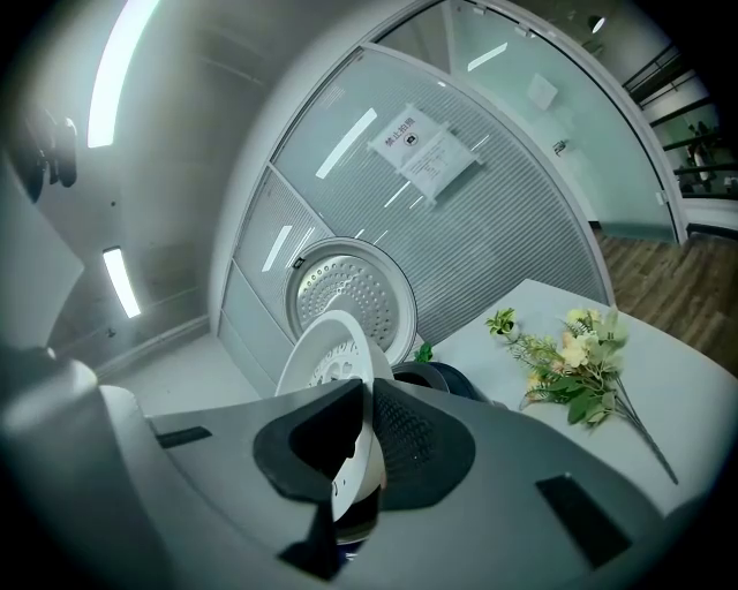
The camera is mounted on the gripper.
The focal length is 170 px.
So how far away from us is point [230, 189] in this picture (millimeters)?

The camera is 1331 mm from point [230, 189].

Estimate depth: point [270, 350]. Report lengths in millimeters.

Approximately 1854 mm.

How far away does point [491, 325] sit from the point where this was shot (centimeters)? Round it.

About 40 cm.

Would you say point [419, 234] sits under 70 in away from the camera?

Yes.

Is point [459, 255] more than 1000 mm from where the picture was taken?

No.

